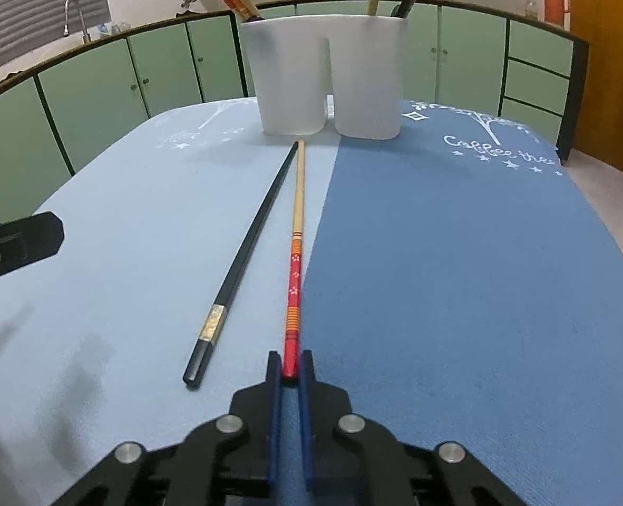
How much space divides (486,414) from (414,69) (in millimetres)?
1861

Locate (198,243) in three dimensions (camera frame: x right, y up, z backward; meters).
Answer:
(-0.069, 0.007, -0.191)

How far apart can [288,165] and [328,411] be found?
8.22 inches

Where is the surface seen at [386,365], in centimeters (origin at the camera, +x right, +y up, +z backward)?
(3.1, -4.5, -12.4)

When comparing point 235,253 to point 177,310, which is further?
point 235,253

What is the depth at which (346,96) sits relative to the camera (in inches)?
10.92

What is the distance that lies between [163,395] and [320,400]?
0.236 ft

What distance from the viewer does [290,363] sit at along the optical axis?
0.403ft

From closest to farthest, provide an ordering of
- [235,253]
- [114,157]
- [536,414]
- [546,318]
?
[536,414], [546,318], [235,253], [114,157]

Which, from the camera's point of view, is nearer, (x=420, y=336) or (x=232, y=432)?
(x=232, y=432)

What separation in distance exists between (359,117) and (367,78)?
0.04 m

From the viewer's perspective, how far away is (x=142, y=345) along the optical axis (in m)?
0.14

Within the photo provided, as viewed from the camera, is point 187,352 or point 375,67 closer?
point 187,352

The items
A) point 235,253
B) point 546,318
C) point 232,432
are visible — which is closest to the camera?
point 232,432

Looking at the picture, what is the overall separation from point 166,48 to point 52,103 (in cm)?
69.4

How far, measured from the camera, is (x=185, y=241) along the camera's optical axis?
193 millimetres

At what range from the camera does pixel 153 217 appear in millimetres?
219

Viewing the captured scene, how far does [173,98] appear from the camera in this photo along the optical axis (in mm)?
1515

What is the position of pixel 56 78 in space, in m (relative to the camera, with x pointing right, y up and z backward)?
(-1.047, 0.785, -0.897)

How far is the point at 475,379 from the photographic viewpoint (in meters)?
0.12

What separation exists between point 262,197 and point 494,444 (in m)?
0.20

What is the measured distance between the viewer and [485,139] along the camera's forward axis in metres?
0.30

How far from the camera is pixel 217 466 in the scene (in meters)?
0.06
